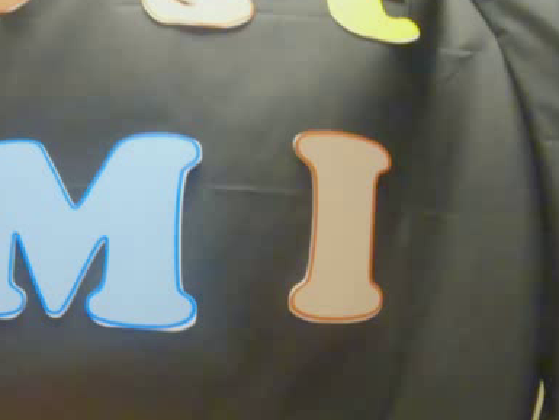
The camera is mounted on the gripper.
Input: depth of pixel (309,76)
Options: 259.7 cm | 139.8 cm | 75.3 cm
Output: 75.3 cm
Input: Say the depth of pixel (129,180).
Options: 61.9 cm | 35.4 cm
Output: 61.9 cm
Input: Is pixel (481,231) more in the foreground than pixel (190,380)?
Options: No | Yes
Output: No
